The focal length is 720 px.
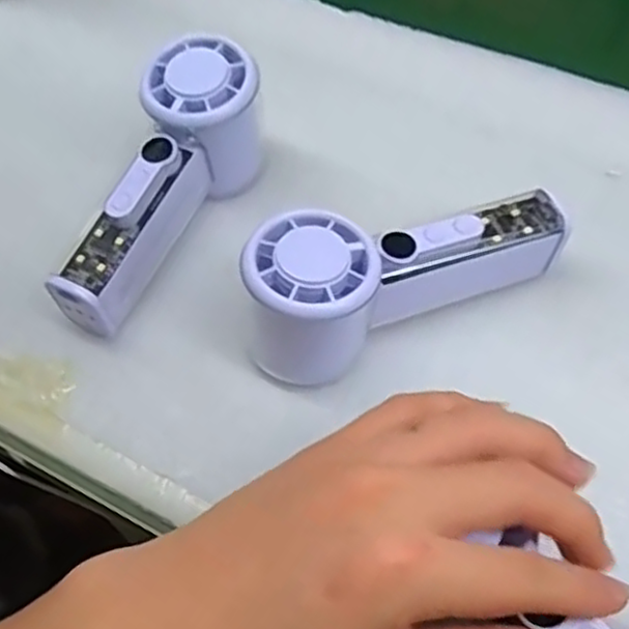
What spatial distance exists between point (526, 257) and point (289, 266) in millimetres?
117

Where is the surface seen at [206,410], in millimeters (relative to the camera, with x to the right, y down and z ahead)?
(-51, 46, 337)

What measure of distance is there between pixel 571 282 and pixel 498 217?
5.3 centimetres

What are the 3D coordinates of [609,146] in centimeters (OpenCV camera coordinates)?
(16.0, -8.7, 42.4)

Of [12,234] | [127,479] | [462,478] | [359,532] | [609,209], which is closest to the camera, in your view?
[359,532]

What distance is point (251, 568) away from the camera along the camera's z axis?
20.7cm

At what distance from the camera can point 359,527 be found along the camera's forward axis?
0.655ft

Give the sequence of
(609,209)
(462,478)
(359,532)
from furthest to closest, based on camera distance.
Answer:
(609,209) > (462,478) > (359,532)

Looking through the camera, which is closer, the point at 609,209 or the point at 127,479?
the point at 127,479

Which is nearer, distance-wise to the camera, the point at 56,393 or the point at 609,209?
the point at 56,393

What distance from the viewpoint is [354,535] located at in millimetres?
198

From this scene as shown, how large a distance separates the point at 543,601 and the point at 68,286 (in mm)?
241

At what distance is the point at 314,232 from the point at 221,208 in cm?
9.1

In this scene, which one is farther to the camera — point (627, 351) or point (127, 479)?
point (627, 351)

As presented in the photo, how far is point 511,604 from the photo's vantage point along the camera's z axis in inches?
8.02

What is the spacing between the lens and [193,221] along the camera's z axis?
1.264 ft

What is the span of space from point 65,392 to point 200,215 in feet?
0.38

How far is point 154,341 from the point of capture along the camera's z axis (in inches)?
13.97

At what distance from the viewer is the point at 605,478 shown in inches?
12.10

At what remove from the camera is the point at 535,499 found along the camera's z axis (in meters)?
0.22

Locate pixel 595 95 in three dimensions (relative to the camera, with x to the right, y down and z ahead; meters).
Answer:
(0.158, -0.119, 0.447)

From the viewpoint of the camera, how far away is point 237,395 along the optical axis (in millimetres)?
341

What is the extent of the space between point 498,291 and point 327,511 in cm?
18.9
